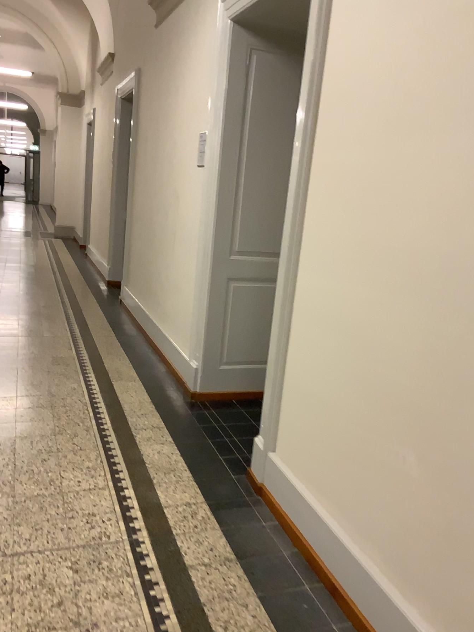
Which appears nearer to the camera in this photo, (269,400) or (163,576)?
(163,576)

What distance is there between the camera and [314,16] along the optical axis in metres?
2.38

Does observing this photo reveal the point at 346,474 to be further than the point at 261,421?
No

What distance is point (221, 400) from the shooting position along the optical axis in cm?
378

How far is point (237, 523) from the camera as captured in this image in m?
2.42

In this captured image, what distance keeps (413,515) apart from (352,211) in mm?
1058

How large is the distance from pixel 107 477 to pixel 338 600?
1199mm

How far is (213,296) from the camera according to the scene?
3553 millimetres

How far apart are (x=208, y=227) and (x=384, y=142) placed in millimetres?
1753

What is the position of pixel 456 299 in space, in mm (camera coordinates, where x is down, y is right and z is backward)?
(-46, 603, -1549)

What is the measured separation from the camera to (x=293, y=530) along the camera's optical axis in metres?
2.35

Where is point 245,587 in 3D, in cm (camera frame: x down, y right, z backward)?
(97, 3, -203)

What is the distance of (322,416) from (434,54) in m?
1.33

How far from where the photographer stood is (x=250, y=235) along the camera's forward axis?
362cm

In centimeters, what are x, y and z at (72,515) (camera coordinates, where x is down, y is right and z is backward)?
(82, -68, -234)

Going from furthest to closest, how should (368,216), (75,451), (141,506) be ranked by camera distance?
(75,451)
(141,506)
(368,216)

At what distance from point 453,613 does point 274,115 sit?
2826 mm

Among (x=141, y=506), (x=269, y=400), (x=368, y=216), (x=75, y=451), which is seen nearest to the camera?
(x=368, y=216)

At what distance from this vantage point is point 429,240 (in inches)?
65.3

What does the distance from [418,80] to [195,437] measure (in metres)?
2.18

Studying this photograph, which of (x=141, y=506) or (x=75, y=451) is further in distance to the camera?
(x=75, y=451)

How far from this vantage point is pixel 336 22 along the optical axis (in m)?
2.17

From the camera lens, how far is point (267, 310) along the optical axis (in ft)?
12.6
